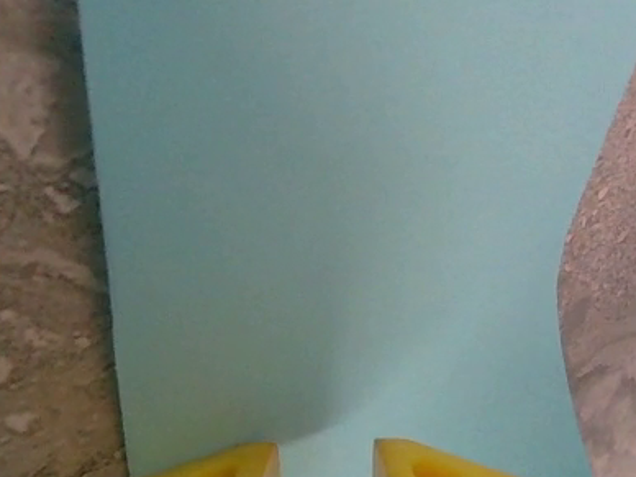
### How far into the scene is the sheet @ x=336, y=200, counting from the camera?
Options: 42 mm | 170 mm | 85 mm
85 mm

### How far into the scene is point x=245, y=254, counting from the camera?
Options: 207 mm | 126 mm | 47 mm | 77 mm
77 mm

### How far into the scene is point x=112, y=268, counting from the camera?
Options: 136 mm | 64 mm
64 mm

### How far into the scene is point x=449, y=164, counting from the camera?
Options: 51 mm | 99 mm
99 mm

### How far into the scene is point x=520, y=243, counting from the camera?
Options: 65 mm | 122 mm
122 mm

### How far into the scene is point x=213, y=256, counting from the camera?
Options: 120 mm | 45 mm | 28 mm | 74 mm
74 mm

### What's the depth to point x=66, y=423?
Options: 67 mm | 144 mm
67 mm

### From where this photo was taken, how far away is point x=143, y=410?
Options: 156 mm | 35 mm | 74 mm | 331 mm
74 mm

